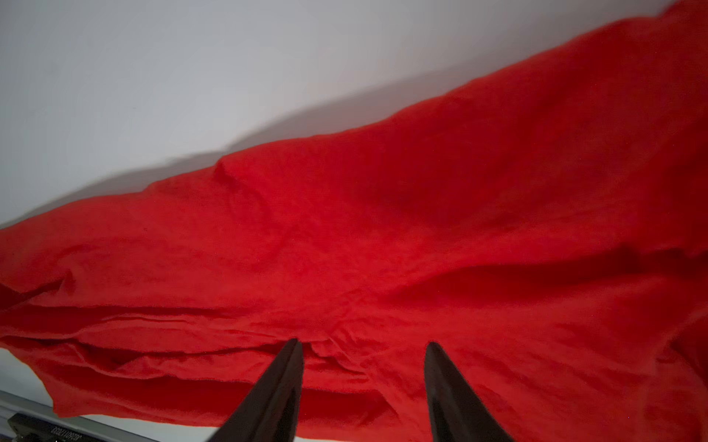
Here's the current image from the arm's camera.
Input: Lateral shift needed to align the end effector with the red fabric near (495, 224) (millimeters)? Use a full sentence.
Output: I need to move sideways to line up with the red fabric near (495, 224), and the move is 69 millimeters right.
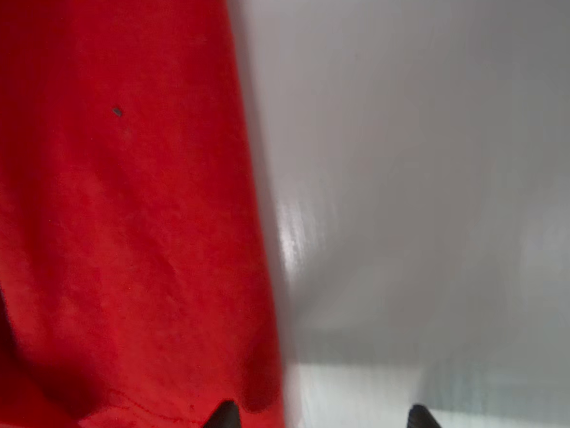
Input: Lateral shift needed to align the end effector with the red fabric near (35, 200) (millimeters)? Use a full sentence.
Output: I need to move sideways to line up with the red fabric near (35, 200), and the move is 86 millimeters left.
